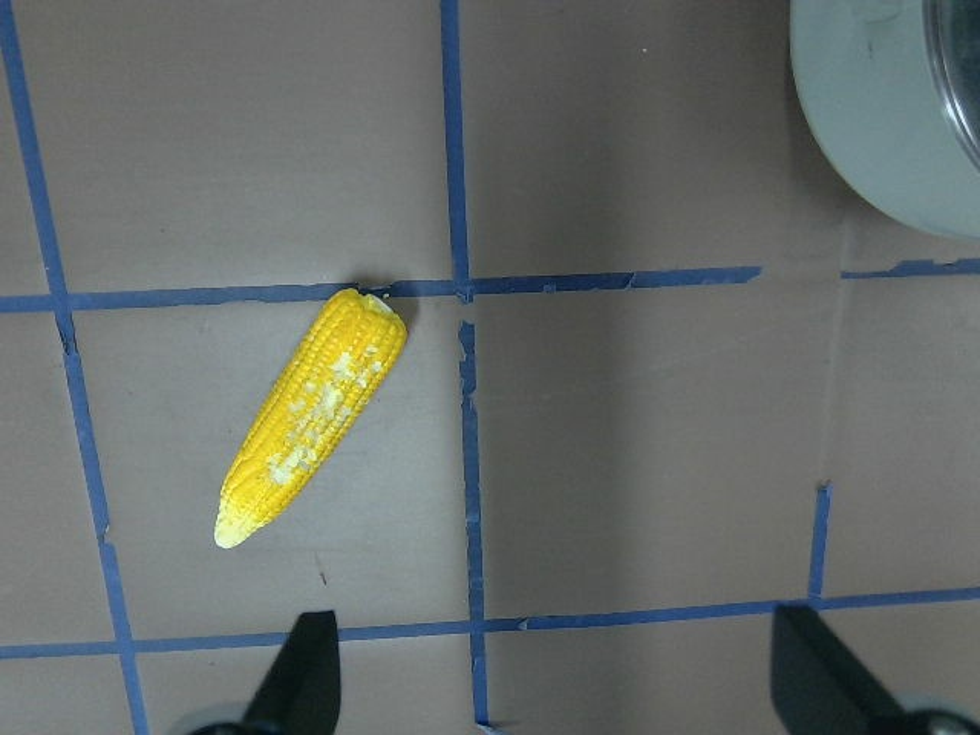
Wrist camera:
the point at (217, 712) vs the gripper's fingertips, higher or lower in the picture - lower
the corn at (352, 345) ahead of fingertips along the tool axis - 0.237 meters
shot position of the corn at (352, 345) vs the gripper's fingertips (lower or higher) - higher
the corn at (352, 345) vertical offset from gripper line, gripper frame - up by 0.045 meters
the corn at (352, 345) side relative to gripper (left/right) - left
